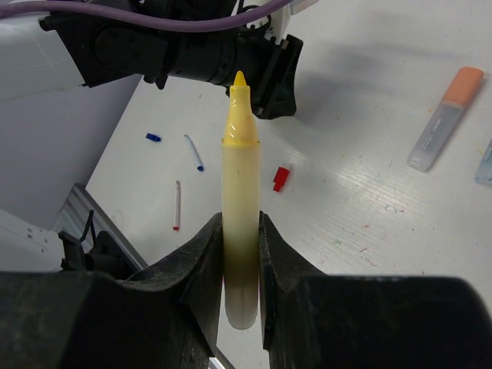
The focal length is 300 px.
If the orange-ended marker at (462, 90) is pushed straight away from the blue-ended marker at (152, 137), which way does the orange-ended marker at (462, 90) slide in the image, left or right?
right
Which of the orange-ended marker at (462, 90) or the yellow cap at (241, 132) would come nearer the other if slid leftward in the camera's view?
the orange-ended marker
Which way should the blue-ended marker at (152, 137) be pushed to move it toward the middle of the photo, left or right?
right
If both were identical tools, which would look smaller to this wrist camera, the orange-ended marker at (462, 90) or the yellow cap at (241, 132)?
the orange-ended marker
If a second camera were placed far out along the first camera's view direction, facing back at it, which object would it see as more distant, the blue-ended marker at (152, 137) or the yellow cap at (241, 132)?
the yellow cap
